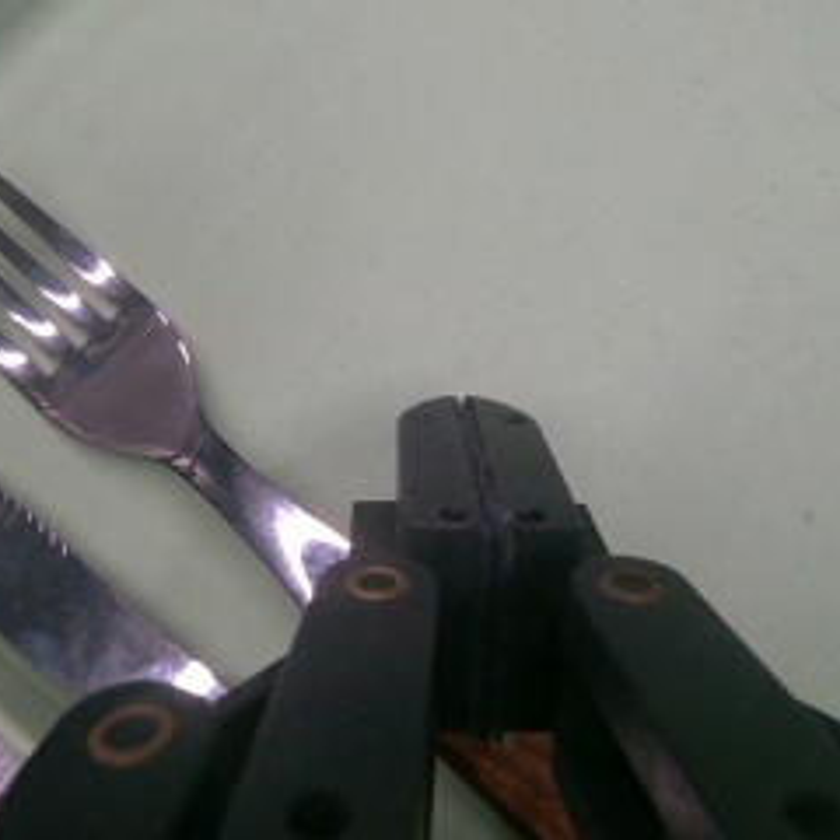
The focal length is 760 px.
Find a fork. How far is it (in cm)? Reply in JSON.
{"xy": [110, 379], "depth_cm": 12.1}
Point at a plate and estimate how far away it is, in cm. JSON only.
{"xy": [722, 229], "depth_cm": 12.9}
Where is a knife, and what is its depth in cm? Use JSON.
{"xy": [12, 572], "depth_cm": 11.2}
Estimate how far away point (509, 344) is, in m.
0.123
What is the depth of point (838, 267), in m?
0.126
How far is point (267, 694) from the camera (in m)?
0.066
